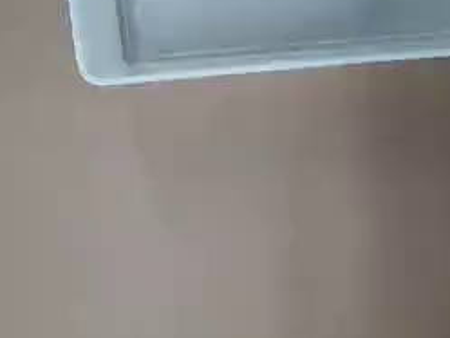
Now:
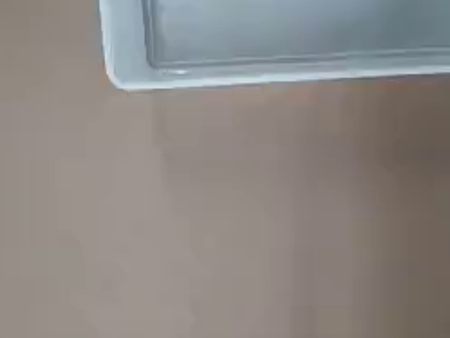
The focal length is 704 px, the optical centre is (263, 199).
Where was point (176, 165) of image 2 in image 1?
[155, 160]
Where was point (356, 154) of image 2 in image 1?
[337, 144]
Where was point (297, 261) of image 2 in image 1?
[281, 253]
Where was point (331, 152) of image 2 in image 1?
[311, 143]
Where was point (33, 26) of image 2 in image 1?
[6, 24]
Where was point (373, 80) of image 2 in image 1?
[351, 68]
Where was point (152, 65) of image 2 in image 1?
[127, 61]
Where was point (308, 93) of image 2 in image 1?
[286, 83]
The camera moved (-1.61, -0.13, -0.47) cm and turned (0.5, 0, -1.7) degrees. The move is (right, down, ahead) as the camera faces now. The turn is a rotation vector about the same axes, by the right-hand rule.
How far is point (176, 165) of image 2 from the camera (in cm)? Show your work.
Same point in image 1: (155, 160)
Lens distortion: small
Corrected for the turn = (155, 160) rotated by (-0.5, 0, 1.7) degrees = (156, 163)
Disparity in x = 156 - 176 = -20 px
Pixels from centre = 156 - 263 = -107 px
Depth = (focal length × move right - pixels from centre × move ahead) / disparity = (704 × (-1.61) - (-107) × (-0.47)) / (-20) = (-1133.44 - 50.29) / (-20) = -1183.73 / (-20) = 59.2 cm
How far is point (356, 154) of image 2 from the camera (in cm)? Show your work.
Same point in image 1: (337, 144)
Lens distortion: small
Corrected for the turn = (337, 144) rotated by (-0.5, 0, 1.7) degrees = (338, 152)
Disparity in x = 338 - 356 = -18 px
Pixels from centre = 338 - 263 = 75 px
Depth = (focal length × move right - pixels from centre × move ahead) / disparity = (704 × (-1.61) - 75 × (-0.47)) / (-18) = (-1133.44 - (-35.25)) / (-18) = -1098.19 / (-18) = 61.0 cm
